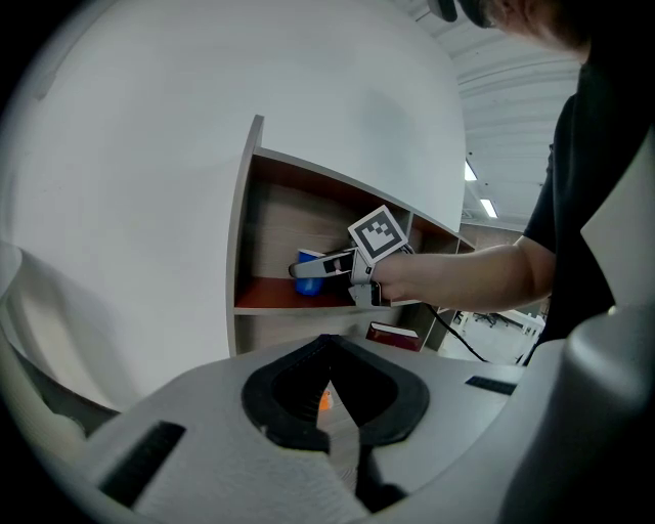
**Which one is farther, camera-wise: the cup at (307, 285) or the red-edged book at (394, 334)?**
the red-edged book

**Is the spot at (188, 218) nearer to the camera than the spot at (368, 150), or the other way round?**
the spot at (188, 218)

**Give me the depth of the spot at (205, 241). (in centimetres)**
approx. 26.4 centimeters

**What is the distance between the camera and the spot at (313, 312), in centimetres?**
approx. 25.5 centimeters

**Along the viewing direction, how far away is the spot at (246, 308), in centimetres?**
approx. 20.0 centimeters

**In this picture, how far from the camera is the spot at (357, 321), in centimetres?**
approx. 49.8 centimeters

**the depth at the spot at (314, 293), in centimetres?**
approx. 28.0 centimeters

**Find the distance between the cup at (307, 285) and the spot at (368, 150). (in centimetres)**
approx. 38.8 centimeters

